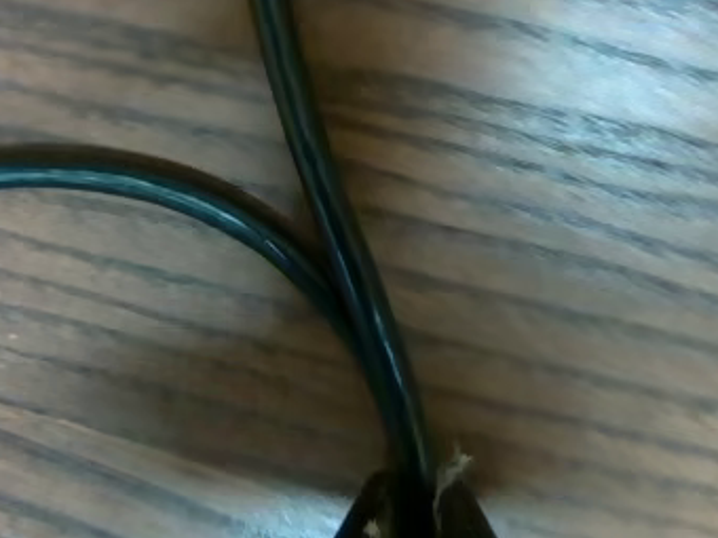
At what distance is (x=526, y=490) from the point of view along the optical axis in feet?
0.32

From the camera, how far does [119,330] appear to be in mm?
96

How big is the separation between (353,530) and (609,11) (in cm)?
6.9

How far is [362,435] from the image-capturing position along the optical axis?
9.6 cm

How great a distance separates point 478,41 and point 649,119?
0.02 metres

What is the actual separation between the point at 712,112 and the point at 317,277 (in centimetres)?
5.5

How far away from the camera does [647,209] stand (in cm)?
8.7

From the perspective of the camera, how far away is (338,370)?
0.311 feet

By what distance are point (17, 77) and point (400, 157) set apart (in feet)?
0.16

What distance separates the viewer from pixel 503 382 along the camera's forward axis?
93 millimetres

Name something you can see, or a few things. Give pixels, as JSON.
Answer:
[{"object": "cables", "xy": [307, 140]}]

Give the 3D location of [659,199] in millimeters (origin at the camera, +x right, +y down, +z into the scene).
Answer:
(40, -9, 86)

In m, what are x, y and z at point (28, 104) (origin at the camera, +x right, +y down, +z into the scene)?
(-0.041, -0.021, 0.091)

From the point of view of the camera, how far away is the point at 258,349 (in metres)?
0.10

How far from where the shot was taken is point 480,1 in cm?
8.3
